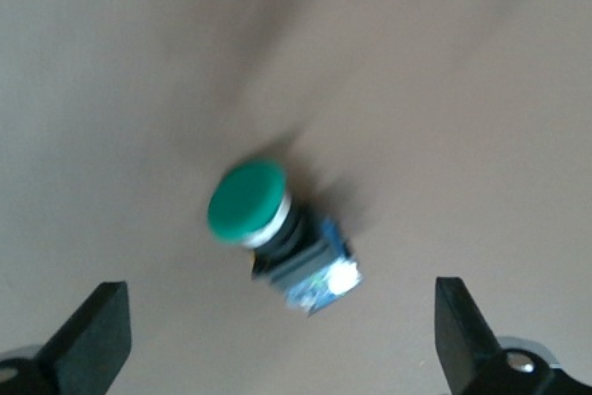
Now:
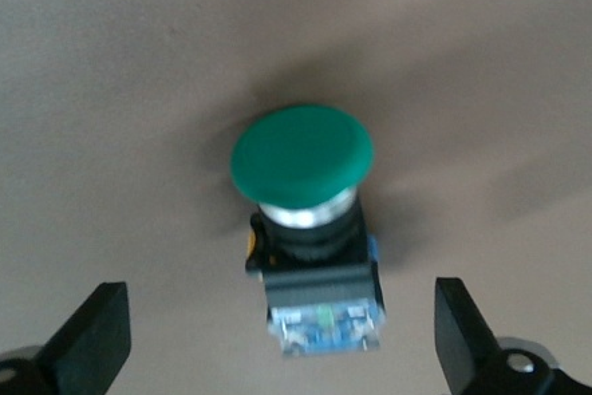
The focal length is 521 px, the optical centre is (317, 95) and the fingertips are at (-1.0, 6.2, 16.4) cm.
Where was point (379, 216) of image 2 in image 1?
[330, 200]
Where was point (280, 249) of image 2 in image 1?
[266, 256]
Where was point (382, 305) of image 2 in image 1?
[353, 255]
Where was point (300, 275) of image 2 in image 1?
[285, 265]
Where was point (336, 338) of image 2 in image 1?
[332, 289]
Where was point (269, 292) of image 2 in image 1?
[275, 282]
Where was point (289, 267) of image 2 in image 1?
[276, 263]
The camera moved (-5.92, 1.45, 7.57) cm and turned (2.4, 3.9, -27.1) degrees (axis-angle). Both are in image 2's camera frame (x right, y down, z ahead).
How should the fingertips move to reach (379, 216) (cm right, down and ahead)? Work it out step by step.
In image 1: (330, 200)
Lens distortion: small
With the camera's turn undone = (330, 200) rotated by (-2.4, -3.9, 27.1) degrees = (241, 209)
Parallax in x = 241 − 379 = -138 px
Pixels from centre = 241 − 317 = -76 px
Depth = (focal length × move right − pixels from centre × move ahead) ÷ parallax = (521 × (-5.92) − (-76) × 7.57) ÷ (-138) = (-3084.32 − (-575.32)) ÷ (-138) = -2509 ÷ (-138) = 18.2 cm
Right of the camera = (x − centre x) × depth ÷ focal length = (379 − 317) × 18.2 ÷ 521 = 2.2 cm
Down from the camera = (y − centre y) × depth ÷ focal length = (216 − 95) × 18.2 ÷ 521 = 4.2 cm
From the fingertips = (right, down, depth) − fingertips = (2.2, 4.2, 18.2) − (-1.0, 6.2, 16.4) = (3.2, -2.0, 1.8) cm
Is that point where the fingertips would close? no
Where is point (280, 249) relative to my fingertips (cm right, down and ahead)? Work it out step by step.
In image 1: (266, 256)
Lens distortion: small
With the camera's turn undone = (266, 256) rotated by (-2.4, -3.9, 27.1) degrees = (155, 231)
Parallax in x = 155 − 280 = -125 px
Pixels from centre = 155 − 317 = -162 px
Depth = (focal length × move right − pixels from centre × move ahead) ÷ parallax = (521 × (-5.92) − (-162) × 7.57) ÷ (-125) = (-3084.32 − (-1226.34)) ÷ (-125) = -1857.98 ÷ (-125) = 14.9 cm
Right of the camera = (x − centre x) × depth ÷ focal length = (280 − 317) × 14.9 ÷ 521 = -1.1 cm
Down from the camera = (y − centre y) × depth ÷ focal length = (249 − 95) × 14.9 ÷ 521 = 4.4 cm
From the fingertips = (right, down, depth) − fingertips = (-1.1, 4.4, 14.9) − (-1.0, 6.2, 16.4) = (-0.1, -1.8, -1.5) cm
Is that point where the fingertips would close? no
